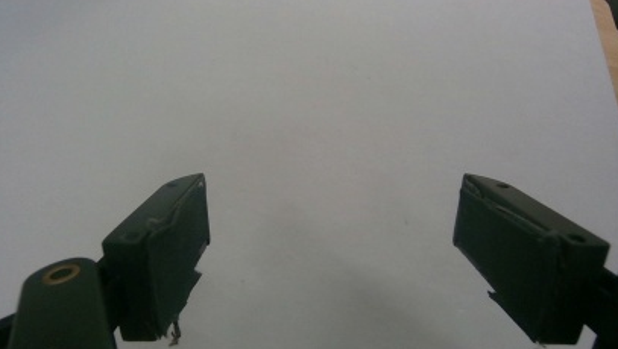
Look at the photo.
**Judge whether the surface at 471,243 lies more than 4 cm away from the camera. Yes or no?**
yes

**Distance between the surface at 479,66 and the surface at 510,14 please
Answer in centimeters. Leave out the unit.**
9.0

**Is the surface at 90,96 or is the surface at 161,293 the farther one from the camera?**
surface at 90,96

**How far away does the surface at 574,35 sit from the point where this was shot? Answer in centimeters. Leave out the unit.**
26.5

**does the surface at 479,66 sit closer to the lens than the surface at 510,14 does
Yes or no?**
yes

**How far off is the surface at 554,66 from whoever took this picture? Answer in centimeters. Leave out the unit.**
23.8

